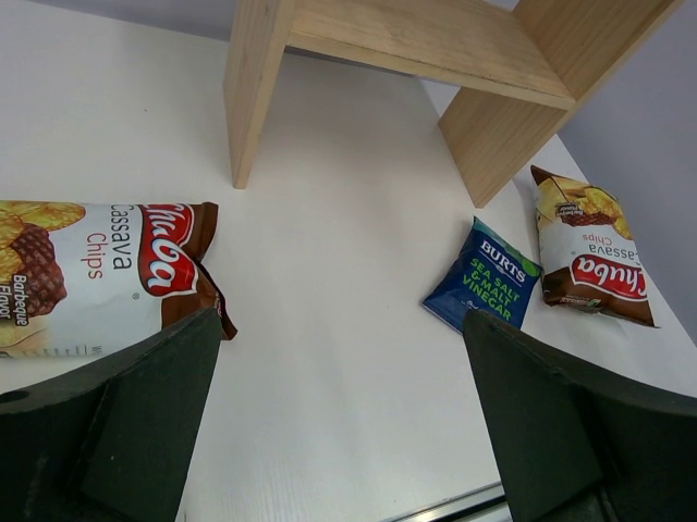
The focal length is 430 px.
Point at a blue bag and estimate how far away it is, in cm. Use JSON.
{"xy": [492, 280], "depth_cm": 56.7}
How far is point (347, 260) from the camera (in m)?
0.53
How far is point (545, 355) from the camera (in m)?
0.10
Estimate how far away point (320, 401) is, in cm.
42.5
